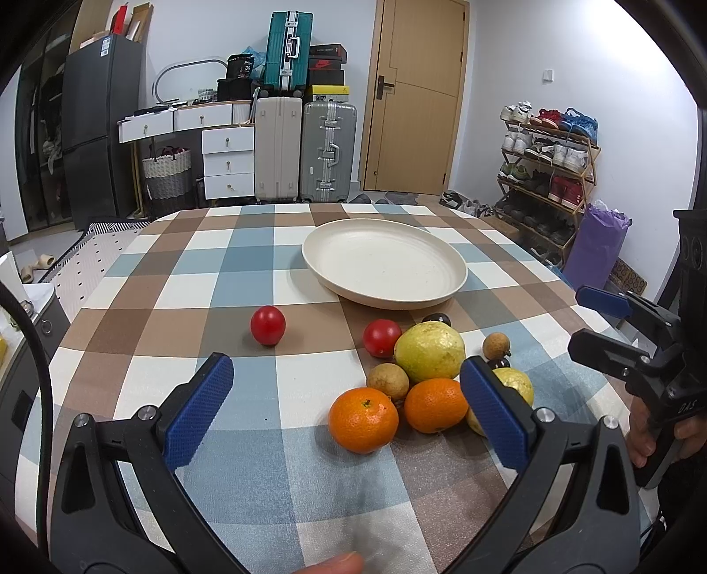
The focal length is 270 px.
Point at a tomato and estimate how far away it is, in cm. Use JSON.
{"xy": [268, 319], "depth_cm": 22.4}
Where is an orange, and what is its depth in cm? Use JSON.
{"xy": [362, 417], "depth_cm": 14.6}
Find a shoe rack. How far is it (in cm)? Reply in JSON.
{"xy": [507, 184], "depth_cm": 168.4}
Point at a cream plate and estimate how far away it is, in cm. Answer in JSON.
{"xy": [379, 264], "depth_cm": 37.4}
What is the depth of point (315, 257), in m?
0.359
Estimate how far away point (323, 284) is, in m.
0.300
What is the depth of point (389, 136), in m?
2.273
